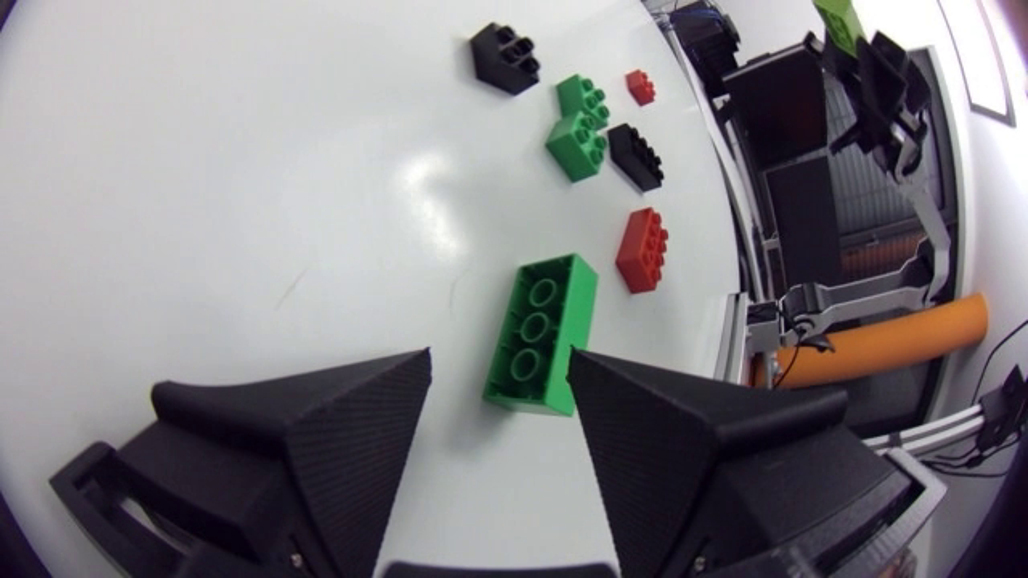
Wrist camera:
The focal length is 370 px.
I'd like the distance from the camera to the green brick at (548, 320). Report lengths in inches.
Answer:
6 inches.
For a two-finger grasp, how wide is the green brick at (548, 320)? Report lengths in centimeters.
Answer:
4 centimeters.
